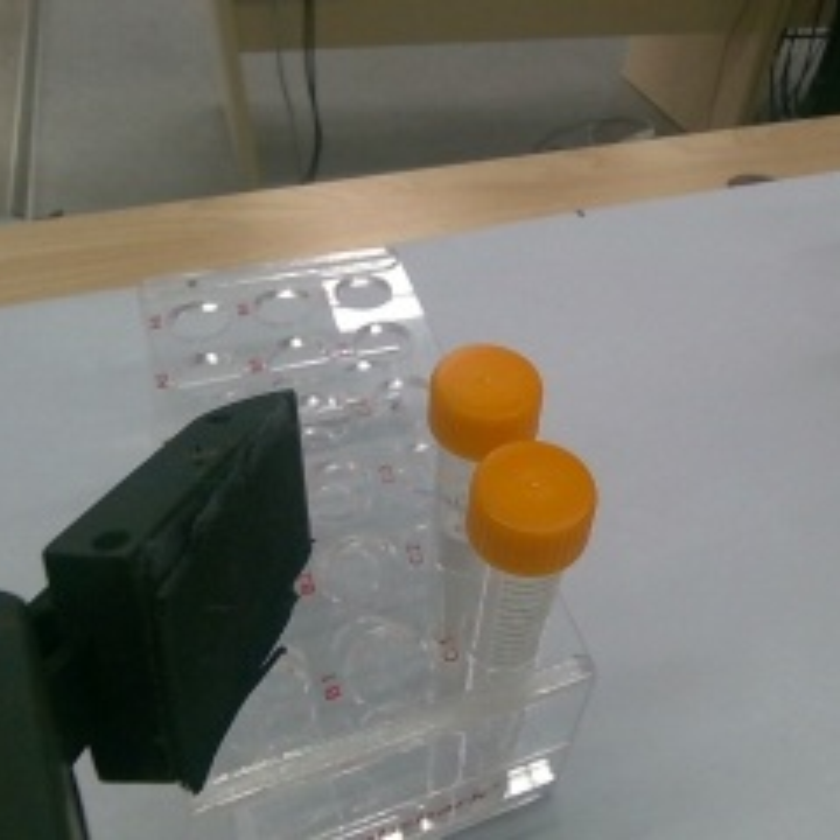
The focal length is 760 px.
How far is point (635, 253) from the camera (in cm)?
39.1
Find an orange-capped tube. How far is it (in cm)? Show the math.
Position in the image: (530, 509)
Edges: (532, 442), (532, 575)
Size in pixels = 575 − 442 = 133 px
Physical size ≈ 2.2 cm
Depth = focal length × physical size / size in pixels = 760 × 2.2 / 133 = 12.6 cm
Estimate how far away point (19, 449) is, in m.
0.267
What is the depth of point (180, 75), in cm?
201.5
